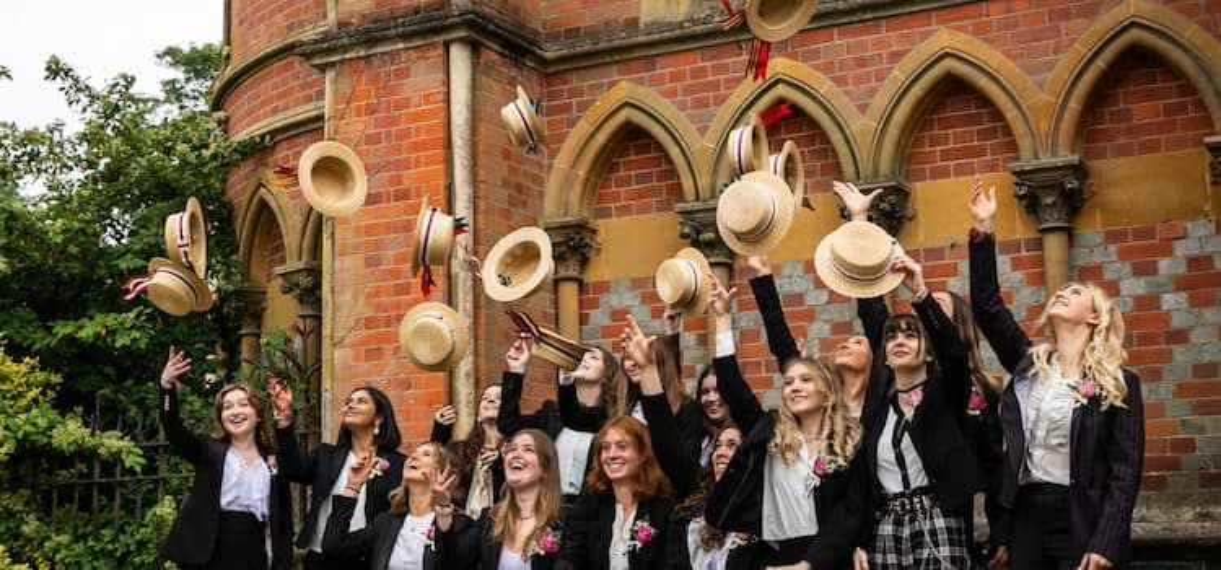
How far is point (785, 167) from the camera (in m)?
10.07
